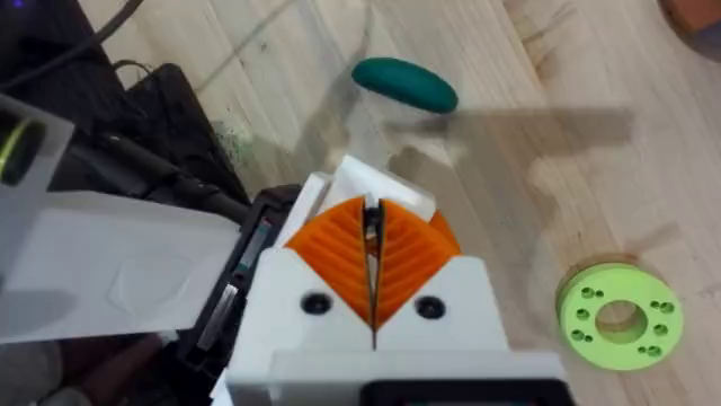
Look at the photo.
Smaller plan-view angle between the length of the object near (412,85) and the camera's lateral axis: 20 degrees
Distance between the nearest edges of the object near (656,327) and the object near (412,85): 17 cm
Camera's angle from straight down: 18 degrees
